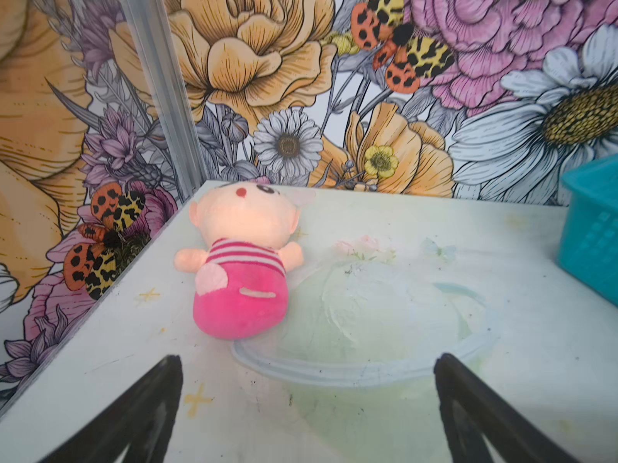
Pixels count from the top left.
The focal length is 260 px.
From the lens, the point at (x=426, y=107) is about 15 inches away.
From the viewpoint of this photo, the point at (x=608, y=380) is 9 inches away.
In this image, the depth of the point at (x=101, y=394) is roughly 9 inches.
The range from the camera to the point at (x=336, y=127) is 17 inches.
